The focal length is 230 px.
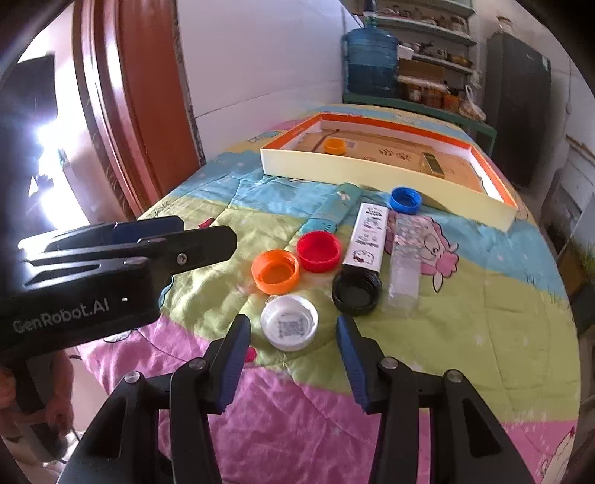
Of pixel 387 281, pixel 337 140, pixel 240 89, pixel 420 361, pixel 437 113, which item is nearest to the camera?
pixel 420 361

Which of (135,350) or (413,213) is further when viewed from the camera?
(413,213)

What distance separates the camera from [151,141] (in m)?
0.215

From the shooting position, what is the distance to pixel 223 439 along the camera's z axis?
0.270ft

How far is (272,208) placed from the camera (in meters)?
0.209

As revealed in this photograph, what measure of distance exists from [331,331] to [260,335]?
4.1 cm

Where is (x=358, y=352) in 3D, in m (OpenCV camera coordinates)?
(0.025, 0.037, 0.084)

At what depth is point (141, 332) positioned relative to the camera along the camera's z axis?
0.414 ft

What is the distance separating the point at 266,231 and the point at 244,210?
0.137 ft

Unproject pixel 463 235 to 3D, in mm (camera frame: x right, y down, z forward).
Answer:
(156, -23, 169)

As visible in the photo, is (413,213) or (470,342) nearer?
(470,342)

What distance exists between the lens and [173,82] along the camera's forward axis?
197mm

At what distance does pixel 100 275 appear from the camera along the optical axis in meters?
0.044

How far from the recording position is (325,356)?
11.5 centimetres

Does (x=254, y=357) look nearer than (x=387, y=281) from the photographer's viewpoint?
Yes

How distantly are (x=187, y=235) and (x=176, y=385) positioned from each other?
0.207 ft

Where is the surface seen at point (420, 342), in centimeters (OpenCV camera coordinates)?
(7.3, 4.8, 11.3)

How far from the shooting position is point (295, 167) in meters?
0.239

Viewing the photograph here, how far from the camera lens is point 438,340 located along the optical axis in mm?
111

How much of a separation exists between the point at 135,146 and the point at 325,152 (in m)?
0.255

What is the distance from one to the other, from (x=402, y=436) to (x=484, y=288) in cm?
15.0

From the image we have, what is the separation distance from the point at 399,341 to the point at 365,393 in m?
0.062

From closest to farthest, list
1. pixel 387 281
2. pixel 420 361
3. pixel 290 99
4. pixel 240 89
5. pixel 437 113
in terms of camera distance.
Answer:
pixel 420 361 < pixel 387 281 < pixel 240 89 < pixel 290 99 < pixel 437 113
